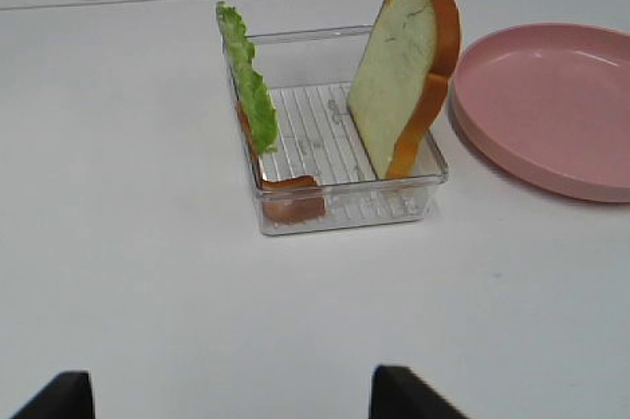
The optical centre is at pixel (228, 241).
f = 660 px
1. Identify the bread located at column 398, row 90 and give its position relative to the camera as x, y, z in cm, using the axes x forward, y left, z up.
[47.2, -12.1, 10.7]
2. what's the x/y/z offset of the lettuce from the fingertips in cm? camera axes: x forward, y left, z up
[36.6, -2.0, 13.4]
